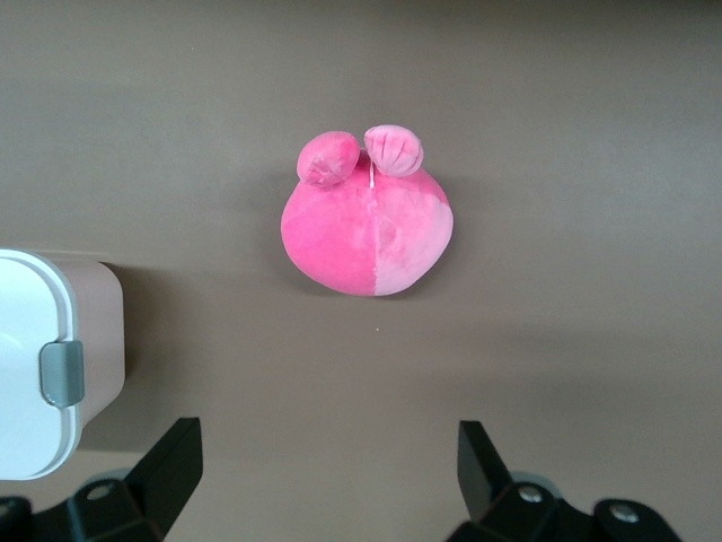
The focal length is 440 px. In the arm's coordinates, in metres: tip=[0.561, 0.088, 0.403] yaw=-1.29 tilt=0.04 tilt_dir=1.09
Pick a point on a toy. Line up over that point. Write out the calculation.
Toy: at (367, 220)
Going straight down, the gripper lands at: (362, 291)
Gap right in the picture ≈ 0.010 m
Gap up in the picture ≈ 0.088 m
Picture right, in the arm's axes = (cos(yaw), sin(yaw)) = (cos(-1.29), sin(-1.29)) = (0.277, -0.961)
Picture up, in the arm's axes = (-sin(yaw), cos(yaw)) = (0.961, 0.277)
Move = gap right * picture right + gap up * picture up = 0.010 * (0.277, -0.961) + 0.088 * (0.961, 0.277) = (0.087, 0.015) m
New position = tip + move = (0.561, 0.088) + (0.087, 0.015) = (0.648, 0.103) m
Length of the move = sqrt(0.087^2 + 0.015^2) = 0.088 m
Lined up before moving (within 0.02 m)? 0.088 >= 0.02, so no
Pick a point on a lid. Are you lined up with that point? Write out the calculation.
Lid: at (41, 349)
Going straight down, the gripper lands at: (362, 291)
Gap right in the picture ≈ -0.311 m
Gap up in the picture ≈ -0.032 m
Picture right, in the arm's axes = (cos(yaw), sin(yaw)) = (cos(-1.29), sin(-1.29)) = (0.277, -0.961)
Picture up, in the arm's axes = (-sin(yaw), cos(yaw)) = (0.961, 0.277)
Move = gap right * picture right + gap up * picture up = -0.311 * (0.277, -0.961) + (-0.032) * (0.961, 0.277) = (-0.117, 0.290) m
New position = tip + move = (0.561, 0.088) + (-0.117, 0.290) = (0.444, 0.378) m
Length of the move = sqrt((-0.117)^2 + 0.290^2) = 0.313 m
Lined up (within 0.02 m)? 0.313 >= 0.02, so no
